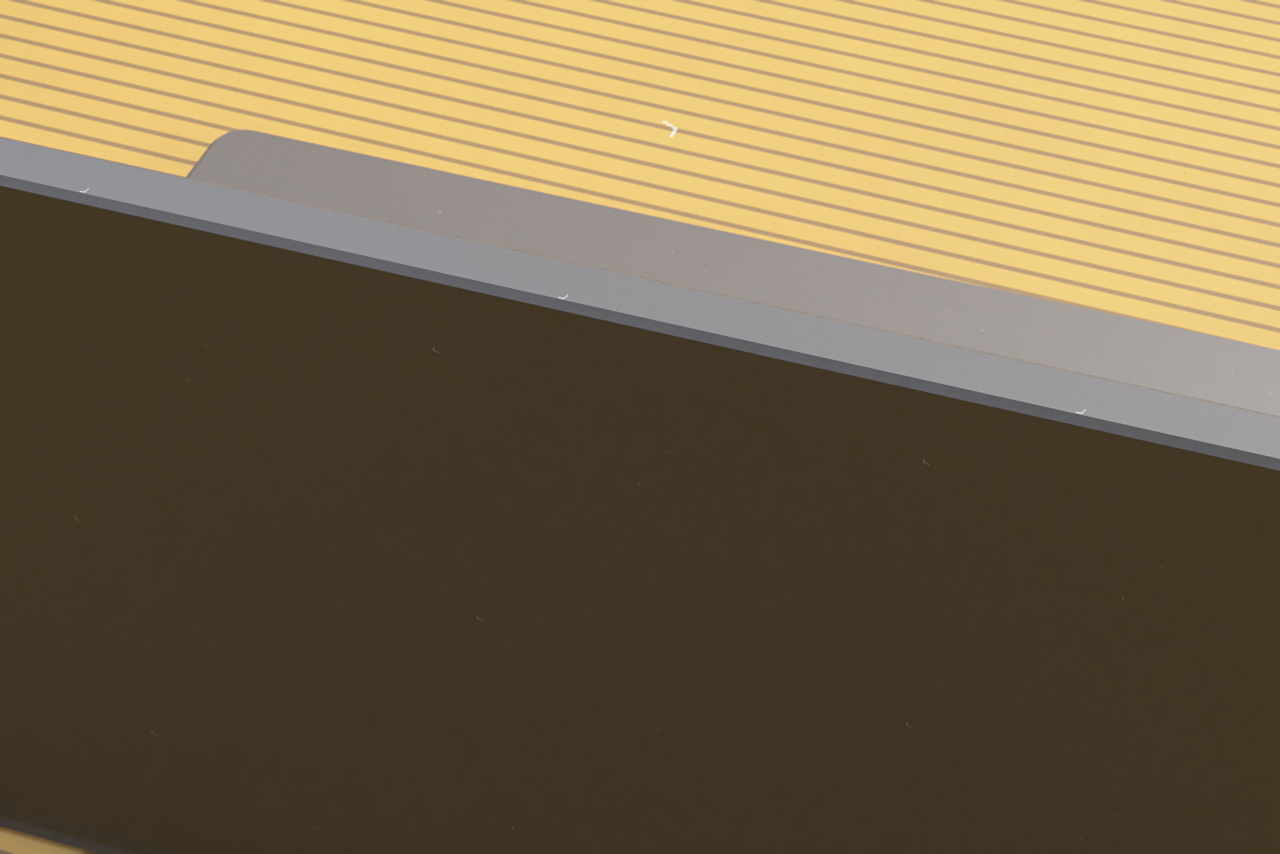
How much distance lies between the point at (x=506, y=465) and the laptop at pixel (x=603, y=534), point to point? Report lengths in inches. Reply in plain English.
roughly 0.7 inches
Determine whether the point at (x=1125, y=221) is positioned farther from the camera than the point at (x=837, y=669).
yes
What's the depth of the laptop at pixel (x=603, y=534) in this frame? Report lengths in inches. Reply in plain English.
Estimated at 16.0 inches.
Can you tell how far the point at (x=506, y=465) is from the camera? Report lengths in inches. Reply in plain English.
It's roughly 15.7 inches from the lens.
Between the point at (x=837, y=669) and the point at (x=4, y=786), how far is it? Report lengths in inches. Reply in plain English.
Close to 7.8 inches.
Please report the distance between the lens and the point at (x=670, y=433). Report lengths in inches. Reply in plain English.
Looks like 15.0 inches.
